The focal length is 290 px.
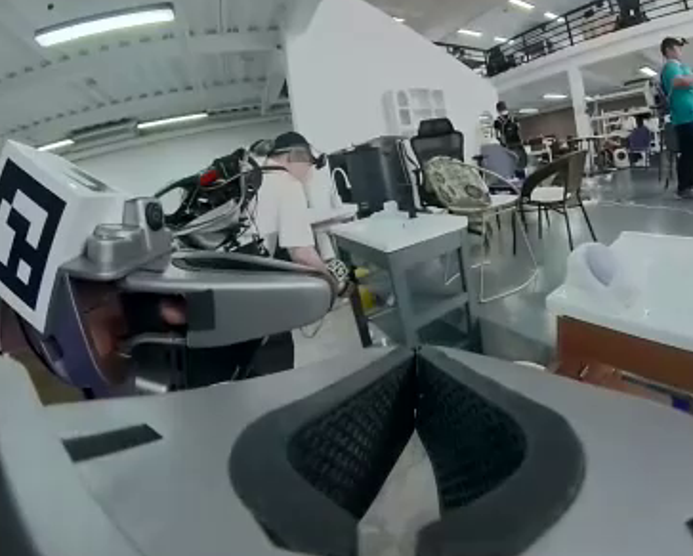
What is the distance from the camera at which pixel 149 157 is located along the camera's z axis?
16.111 ft

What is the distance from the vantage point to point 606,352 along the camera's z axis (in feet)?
1.206

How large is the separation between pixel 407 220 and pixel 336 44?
10.085 feet

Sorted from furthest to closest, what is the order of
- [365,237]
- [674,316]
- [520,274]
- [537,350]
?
[520,274] > [365,237] > [537,350] > [674,316]

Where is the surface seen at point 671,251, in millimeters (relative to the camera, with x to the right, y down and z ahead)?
(707, -13, 397)

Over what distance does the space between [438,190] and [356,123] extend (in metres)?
2.469

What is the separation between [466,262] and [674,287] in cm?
87.1

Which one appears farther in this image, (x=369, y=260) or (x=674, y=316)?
(x=369, y=260)

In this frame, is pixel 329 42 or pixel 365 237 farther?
pixel 329 42

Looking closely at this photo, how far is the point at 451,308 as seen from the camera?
4.011ft

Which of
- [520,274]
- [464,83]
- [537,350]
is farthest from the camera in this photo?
[464,83]

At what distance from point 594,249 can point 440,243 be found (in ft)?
2.383

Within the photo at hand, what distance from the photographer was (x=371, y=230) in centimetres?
140.2

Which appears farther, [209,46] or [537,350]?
[209,46]

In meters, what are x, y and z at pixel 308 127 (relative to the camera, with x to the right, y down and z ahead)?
(-0.467, -1.576, 2.865)

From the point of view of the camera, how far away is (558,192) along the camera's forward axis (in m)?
1.436

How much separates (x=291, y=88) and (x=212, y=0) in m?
1.164

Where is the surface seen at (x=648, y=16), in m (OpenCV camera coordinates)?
(5.147, -4.413, 1.917)

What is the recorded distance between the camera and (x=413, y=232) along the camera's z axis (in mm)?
1194

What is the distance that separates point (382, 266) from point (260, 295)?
99.4 centimetres

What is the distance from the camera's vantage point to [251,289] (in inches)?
5.99

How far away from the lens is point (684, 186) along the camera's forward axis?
156.3cm

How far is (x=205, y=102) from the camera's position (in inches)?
173.45
